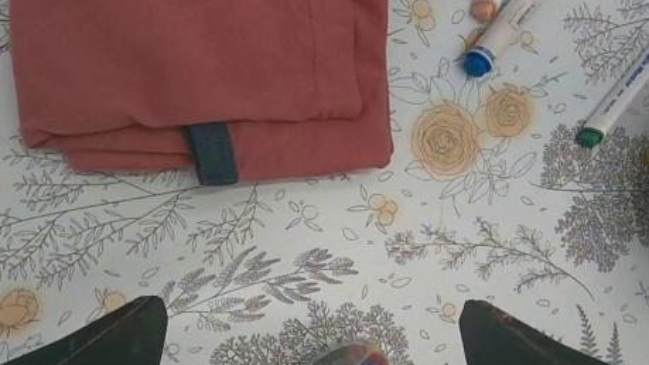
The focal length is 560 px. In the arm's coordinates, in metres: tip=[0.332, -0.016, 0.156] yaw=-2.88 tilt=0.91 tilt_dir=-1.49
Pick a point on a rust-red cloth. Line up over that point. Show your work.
Rust-red cloth: at (166, 16)
Where the gripper would land: (255, 281)
Error right in the image ≈ -0.044 m
Error up in the image ≈ 0.117 m
Image right, in the arm's axes = (cos(yaw), sin(yaw)) = (cos(-2.88), sin(-2.88)) = (-0.966, -0.259)
Image up, in the arm's axes = (-sin(yaw), cos(yaw)) = (0.259, -0.966)
Move = error right × image right + error up × image up = -0.044 × (-0.966, -0.259) + 0.117 × (0.259, -0.966) = (0.073, -0.102) m
New position = tip + move = (0.332, -0.016) + (0.073, -0.102) = (0.405, -0.118) m
Length of the move = √(0.073² + (-0.102)²) = 0.125 m
Already lined up (within 0.02 m)? 0.125 ≥ 0.02, so no
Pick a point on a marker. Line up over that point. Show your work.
Marker: at (608, 111)
Where the gripper would land: (255, 281)
Error right in the image ≈ 0.198 m
Error up in the image ≈ 0.096 m
Image right, in the arm's axes = (cos(yaw), sin(yaw)) = (cos(-2.88), sin(-2.88)) = (-0.966, -0.259)
Image up, in the arm's axes = (-sin(yaw), cos(yaw)) = (0.259, -0.966)
Move = error right × image right + error up × image up = 0.198 × (-0.966, -0.259) + 0.096 × (0.259, -0.966) = (-0.166, -0.144) m
New position = tip + move = (0.332, -0.016) + (-0.166, -0.144) = (0.166, -0.160) m
Length of the move = √((-0.166)² + (-0.144)²) = 0.220 m
Already lined up (within 0.02 m)? 0.220 ≥ 0.02, so no
